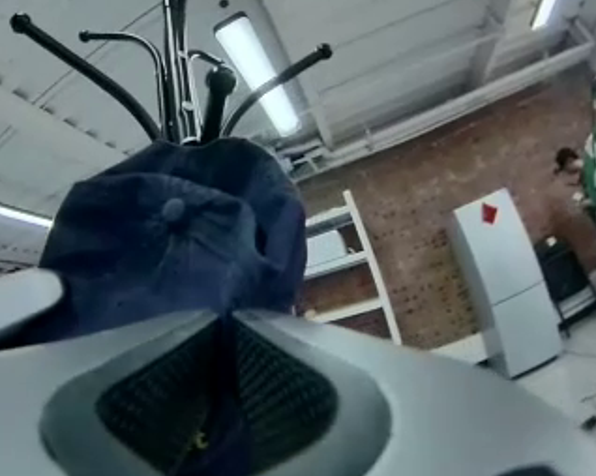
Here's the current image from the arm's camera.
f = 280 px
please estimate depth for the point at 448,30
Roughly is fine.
~2.1 metres.
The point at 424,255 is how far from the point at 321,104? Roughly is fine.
~1.8 metres.
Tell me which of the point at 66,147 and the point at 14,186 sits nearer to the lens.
The point at 66,147.
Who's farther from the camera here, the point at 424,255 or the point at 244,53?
The point at 424,255.
